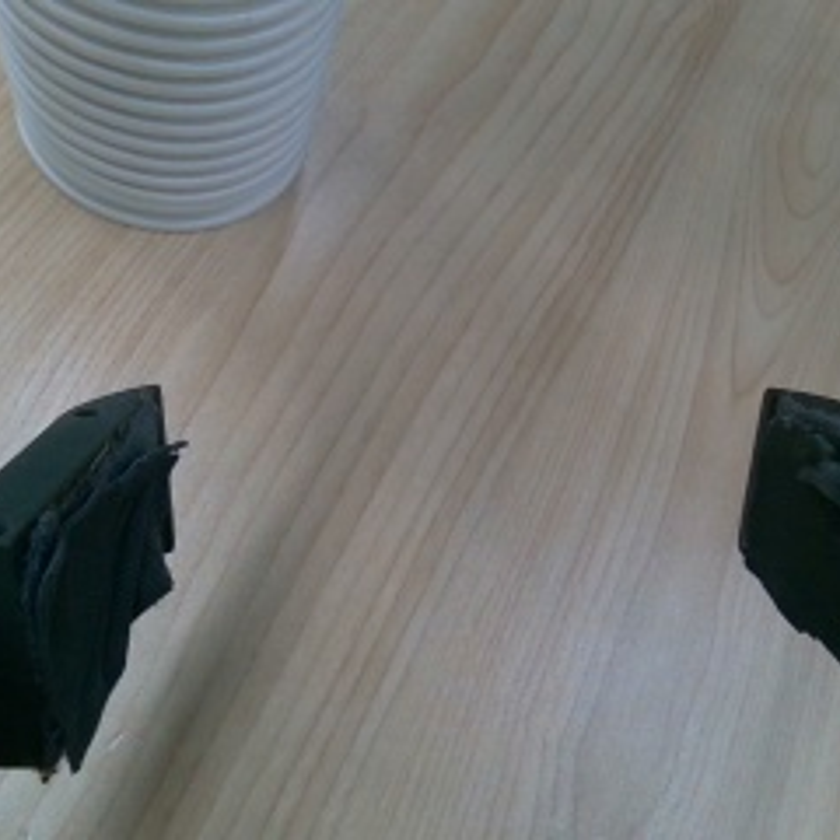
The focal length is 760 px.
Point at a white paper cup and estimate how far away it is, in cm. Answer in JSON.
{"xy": [166, 92], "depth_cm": 14.6}
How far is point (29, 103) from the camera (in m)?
0.164
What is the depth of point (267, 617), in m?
0.155
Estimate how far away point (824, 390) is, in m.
0.215
